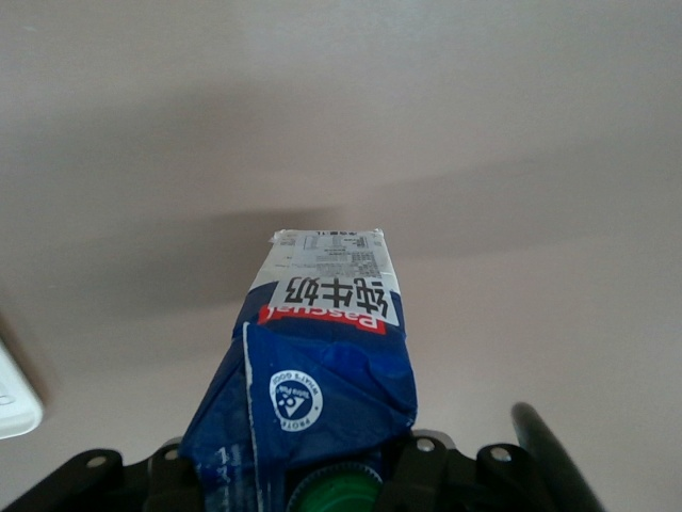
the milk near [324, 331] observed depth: 14 centimetres
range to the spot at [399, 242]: 41 centimetres
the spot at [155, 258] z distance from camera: 39 centimetres
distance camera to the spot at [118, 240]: 38 centimetres
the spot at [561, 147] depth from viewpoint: 39 centimetres
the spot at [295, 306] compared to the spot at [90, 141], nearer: the spot at [295, 306]
